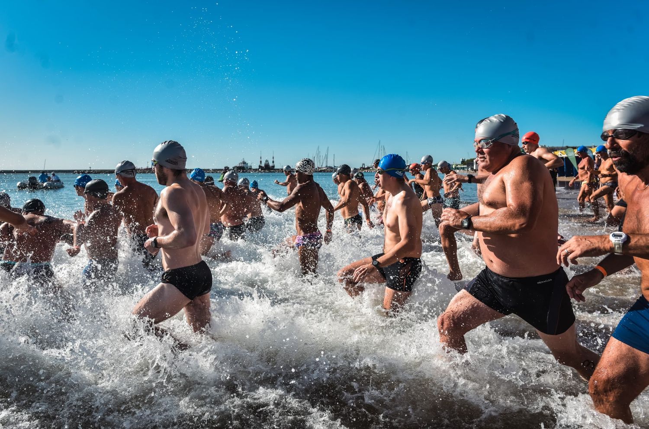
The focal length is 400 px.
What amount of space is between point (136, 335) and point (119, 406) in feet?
1.90

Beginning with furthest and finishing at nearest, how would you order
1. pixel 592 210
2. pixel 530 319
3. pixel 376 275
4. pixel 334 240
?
pixel 592 210 → pixel 334 240 → pixel 376 275 → pixel 530 319

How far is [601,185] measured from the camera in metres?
11.8

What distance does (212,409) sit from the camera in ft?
9.89

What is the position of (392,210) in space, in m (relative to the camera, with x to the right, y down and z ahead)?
(0.71, -0.04, 4.17)

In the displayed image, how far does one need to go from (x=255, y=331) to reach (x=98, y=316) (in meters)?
1.75

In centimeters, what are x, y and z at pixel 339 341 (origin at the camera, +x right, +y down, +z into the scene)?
(16, 133, 418)

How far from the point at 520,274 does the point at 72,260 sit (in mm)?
9007

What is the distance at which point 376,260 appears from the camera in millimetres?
3889

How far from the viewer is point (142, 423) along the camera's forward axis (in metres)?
2.86

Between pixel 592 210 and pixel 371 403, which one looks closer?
pixel 371 403

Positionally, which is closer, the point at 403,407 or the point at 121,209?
the point at 403,407

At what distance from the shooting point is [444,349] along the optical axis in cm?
320

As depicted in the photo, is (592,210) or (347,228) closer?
(347,228)

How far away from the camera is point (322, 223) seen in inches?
558

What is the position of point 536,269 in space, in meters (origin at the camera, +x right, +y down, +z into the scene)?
(1.41, 0.37, 2.67)

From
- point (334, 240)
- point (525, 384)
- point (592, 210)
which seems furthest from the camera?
point (592, 210)

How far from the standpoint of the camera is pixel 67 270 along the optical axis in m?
7.22

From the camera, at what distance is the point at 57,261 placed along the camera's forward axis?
29.1ft

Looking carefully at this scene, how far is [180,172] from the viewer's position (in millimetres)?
3527

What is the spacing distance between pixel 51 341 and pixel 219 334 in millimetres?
1857

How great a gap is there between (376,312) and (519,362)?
5.70 feet

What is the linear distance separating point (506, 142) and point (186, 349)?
318 centimetres
